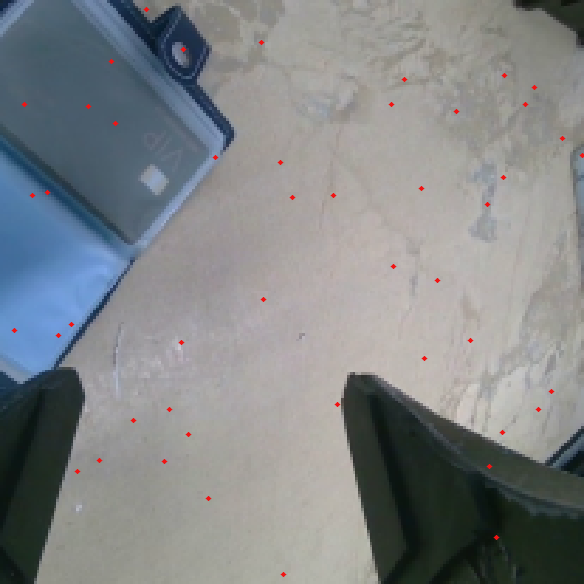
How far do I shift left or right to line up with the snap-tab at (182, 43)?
left: 14 mm
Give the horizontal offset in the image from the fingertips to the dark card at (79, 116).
left: 52 mm
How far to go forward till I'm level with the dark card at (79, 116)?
~102 mm
